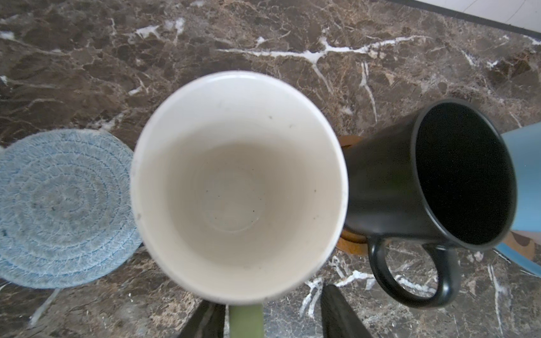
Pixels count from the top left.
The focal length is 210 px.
Find the depth of the surface at (x=214, y=114). (in meters) Round it. Number only.
Answer: 0.10
Depth reading at the surface at (x=141, y=3)? (in meters) Round it. Number only.
Answer: 0.20
Can you tell if the surface at (x=391, y=0) is more than 0.5 m away from the camera? Reply YES or NO.
Answer: NO.
distance from camera to the surface at (x=98, y=44)? (in meters) Round it. Number only.
Answer: 0.18
Please identify which of the surface at (x=157, y=77) and the surface at (x=494, y=147) is nearest the camera.
Answer: surface at (x=494, y=147)
the depth at the surface at (x=467, y=136)? (in meters) Round it. Number only.
Answer: 0.14
